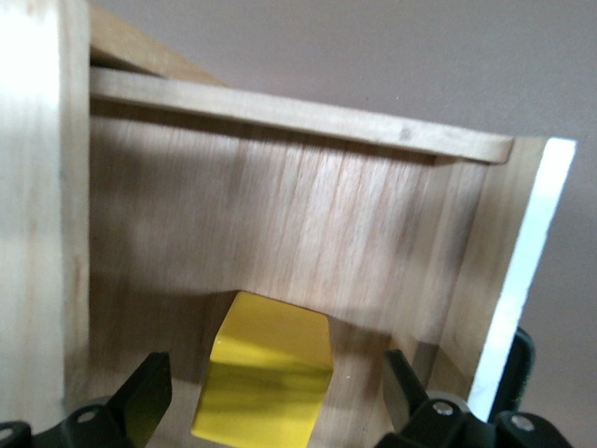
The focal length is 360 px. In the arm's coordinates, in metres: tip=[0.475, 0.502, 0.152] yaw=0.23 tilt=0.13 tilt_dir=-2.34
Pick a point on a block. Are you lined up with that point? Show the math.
Block: at (265, 383)
Spot straight below the gripper: (276, 356)
Error right in the picture ~ -0.001 m
Error up in the picture ~ 0.002 m
Picture right, in the arm's axes = (cos(yaw), sin(yaw)) = (cos(0.23), sin(0.23)) = (0.974, 0.228)
Picture up, in the arm's axes = (-sin(yaw), cos(yaw)) = (-0.228, 0.974)
Move = error right * picture right + error up * picture up = -0.001 * (0.974, 0.228) + 0.002 * (-0.228, 0.974) = (-0.001, 0.002) m
Target = tip + move = (0.475, 0.502) + (-0.001, 0.002) = (0.474, 0.504) m
Distance to move = sqrt((-0.001)**2 + 0.002**2) = 0.002 m
Lined up (within 0.02 m)? 0.002 < 0.02, so yes
